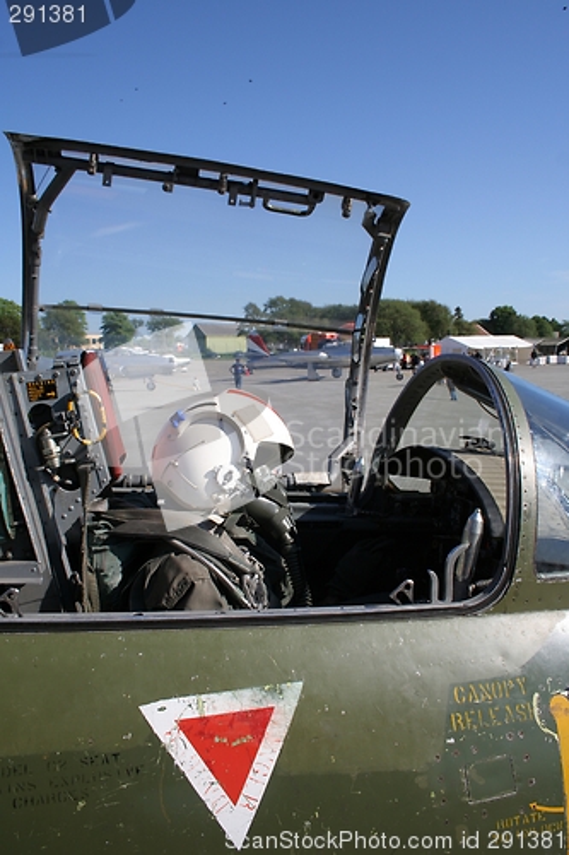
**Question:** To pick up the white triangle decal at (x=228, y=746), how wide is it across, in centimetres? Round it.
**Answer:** 24

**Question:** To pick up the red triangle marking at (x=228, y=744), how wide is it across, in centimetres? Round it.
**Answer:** 14

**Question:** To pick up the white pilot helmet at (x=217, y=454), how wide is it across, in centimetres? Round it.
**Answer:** 24

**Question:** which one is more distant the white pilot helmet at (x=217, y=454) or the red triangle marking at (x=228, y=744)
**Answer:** white pilot helmet

